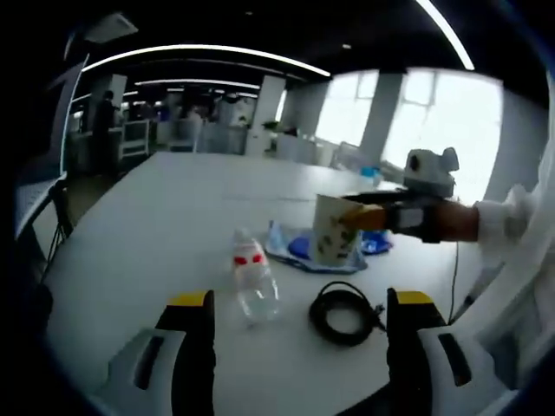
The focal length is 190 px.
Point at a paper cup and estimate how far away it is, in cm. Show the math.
Pixel: (334, 242)
Edge pixels: (312, 228), (358, 236)
Size in the image = sqrt((358 - 312)^2 + (236 - 228)^2) = 47 px
Physical size ≈ 5.6 cm
Distance = focal length * physical size / size in the image = 190 * 5.6 / 47 = 22.6 cm
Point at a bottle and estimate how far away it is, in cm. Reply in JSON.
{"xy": [257, 288], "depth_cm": 22.9}
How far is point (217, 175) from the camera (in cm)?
67.4
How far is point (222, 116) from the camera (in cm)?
219.8
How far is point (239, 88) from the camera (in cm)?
452.7
